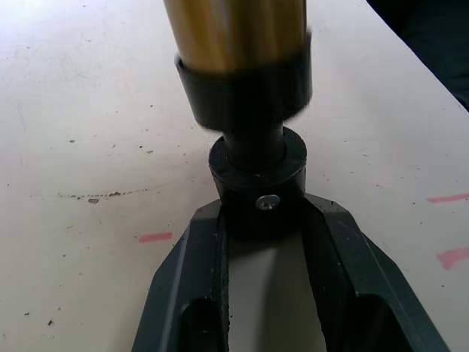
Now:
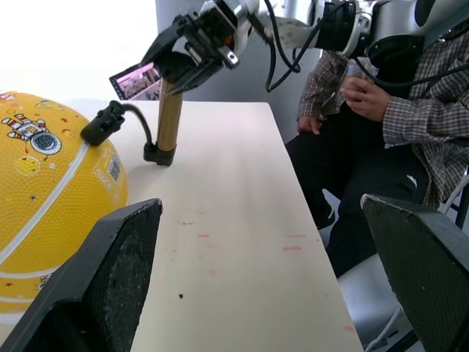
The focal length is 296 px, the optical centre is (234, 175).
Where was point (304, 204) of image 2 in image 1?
[418, 79]
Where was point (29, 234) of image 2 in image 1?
out of view
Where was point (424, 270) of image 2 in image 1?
on the gripper
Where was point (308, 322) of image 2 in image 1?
out of view
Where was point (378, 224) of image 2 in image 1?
on the gripper
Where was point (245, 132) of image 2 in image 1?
out of view
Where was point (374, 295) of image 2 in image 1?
out of view
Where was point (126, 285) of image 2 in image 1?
on the gripper
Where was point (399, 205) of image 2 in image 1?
on the gripper
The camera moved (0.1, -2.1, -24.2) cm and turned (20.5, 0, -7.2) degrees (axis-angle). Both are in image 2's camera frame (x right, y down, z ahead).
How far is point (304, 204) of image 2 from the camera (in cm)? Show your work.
In image 1: (418, 79)
Lens distortion: small
Without the rotation = (418, 79) rotated by (-20.5, 0, 7.2) degrees = (415, 210)
Parallax in x = 415 - 304 = 111 px
Pixels from centre = 415 - 234 = 181 px
Depth = (focal length * move right - pixels from centre * move ahead) / parallax = (296 * 0.1 - 181 * (-24.2)) / 111 = (29.6 - (-4380.2)) / 111 = 4409.8 / 111 = 39.7 cm
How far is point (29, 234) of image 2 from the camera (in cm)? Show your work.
In image 1: out of view, so can't triangulate
Estimated depth: about 18.7 cm
